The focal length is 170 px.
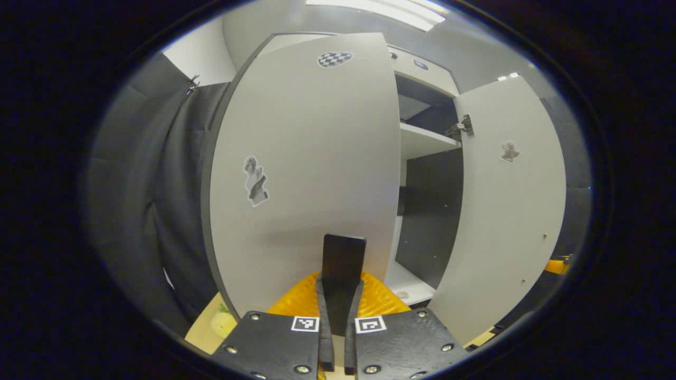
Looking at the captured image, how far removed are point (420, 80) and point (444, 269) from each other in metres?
0.54

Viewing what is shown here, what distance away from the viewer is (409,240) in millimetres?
518

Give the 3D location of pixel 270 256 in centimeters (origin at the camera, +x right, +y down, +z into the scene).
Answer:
(-7.3, 7.9, 16.4)

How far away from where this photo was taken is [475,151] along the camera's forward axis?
0.27 meters

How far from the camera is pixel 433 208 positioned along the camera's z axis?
1.379 ft

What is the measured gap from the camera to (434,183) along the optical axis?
0.42 m

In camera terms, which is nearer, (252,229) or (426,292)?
(252,229)

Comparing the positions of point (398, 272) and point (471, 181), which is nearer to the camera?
point (471, 181)

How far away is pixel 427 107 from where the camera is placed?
1.366 ft

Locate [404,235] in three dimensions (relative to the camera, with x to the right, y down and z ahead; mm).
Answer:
(243, 170, 549)

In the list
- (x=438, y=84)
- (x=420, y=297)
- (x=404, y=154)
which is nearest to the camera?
(x=438, y=84)

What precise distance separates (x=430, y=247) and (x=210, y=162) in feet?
1.80

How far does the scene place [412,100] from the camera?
1.299ft

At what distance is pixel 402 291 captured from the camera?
374 millimetres

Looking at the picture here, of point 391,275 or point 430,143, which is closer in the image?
point 430,143

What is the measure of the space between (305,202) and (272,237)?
0.186 feet

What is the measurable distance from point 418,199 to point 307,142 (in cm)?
45.2

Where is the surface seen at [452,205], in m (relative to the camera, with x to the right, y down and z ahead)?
(0.290, 0.036, 0.350)

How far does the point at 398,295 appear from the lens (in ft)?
1.16

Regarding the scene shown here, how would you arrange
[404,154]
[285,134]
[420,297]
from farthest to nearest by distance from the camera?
[404,154]
[420,297]
[285,134]

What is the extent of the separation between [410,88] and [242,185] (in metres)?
0.45

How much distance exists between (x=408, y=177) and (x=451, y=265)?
0.36 metres

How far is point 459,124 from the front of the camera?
29.1cm
